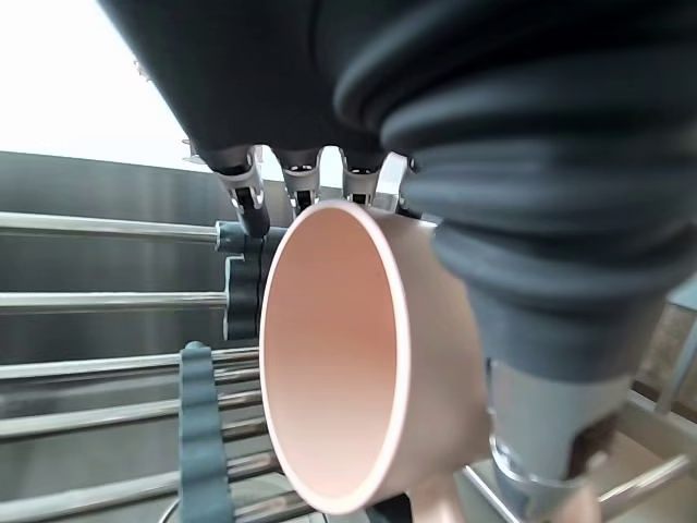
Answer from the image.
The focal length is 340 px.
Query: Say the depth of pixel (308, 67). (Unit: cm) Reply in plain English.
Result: From the viewpoint of this photo, pixel (308, 67) is 6.2 cm away.
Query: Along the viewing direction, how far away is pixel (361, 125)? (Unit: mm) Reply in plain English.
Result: Relative to the camera, pixel (361, 125) sits at a depth of 69 mm.
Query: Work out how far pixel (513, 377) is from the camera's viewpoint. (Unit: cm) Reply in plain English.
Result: From the lens, pixel (513, 377) is about 5.4 cm away.
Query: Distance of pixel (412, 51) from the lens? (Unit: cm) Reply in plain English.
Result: Pixel (412, 51) has a depth from the camera of 4.9 cm.
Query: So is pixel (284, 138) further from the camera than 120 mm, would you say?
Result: no
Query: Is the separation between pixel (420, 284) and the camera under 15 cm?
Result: yes
